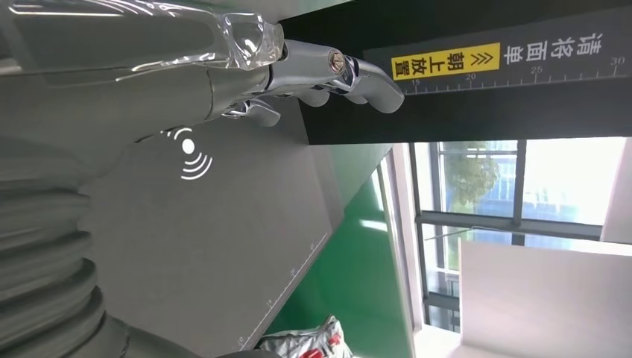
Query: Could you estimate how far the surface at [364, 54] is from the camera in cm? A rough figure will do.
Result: Around 34 centimetres
